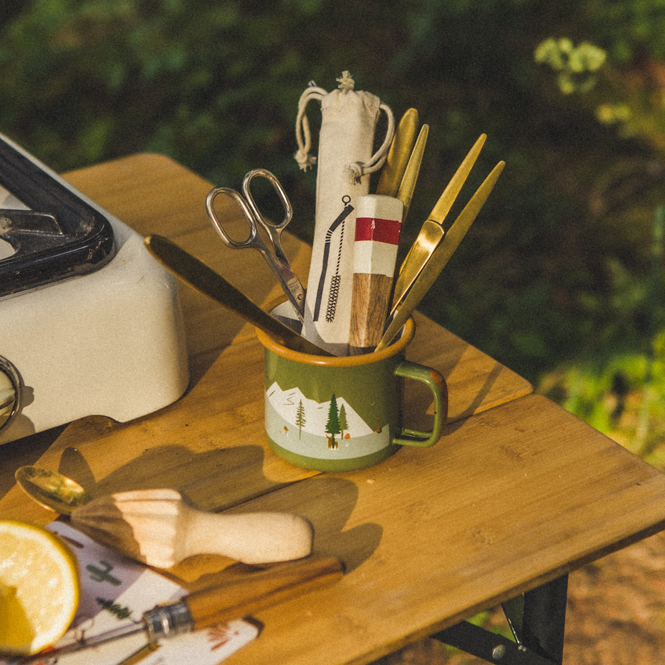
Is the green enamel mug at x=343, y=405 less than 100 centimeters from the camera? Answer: Yep
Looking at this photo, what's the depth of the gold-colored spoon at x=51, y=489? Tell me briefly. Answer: It's roughly 67.6 centimeters from the lens.
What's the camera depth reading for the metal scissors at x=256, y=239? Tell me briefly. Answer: Roughly 68.5 centimeters.
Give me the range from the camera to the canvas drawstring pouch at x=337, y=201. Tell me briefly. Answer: That's 67.4 centimeters.
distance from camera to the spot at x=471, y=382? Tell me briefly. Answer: Its depth is about 79.0 centimeters.
